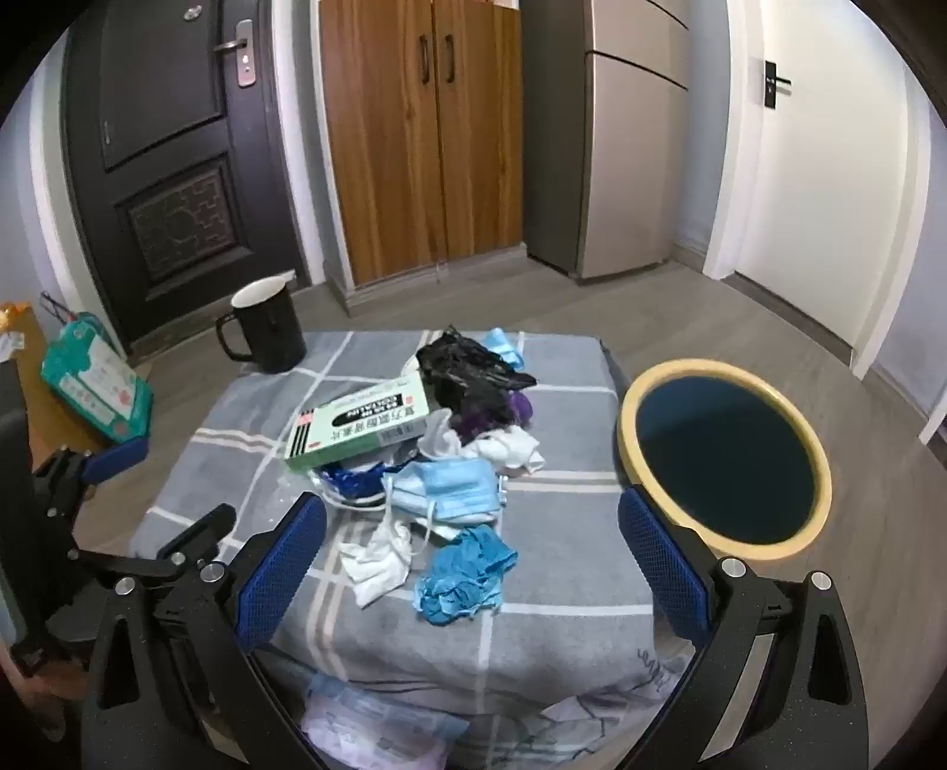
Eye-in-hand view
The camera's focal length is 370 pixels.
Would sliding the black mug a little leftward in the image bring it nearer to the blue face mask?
No.
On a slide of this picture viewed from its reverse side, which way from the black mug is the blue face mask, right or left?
Left.
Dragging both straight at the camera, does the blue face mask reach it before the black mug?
Yes.
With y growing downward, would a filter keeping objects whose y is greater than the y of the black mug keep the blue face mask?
Yes.
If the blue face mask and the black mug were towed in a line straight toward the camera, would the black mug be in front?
No.
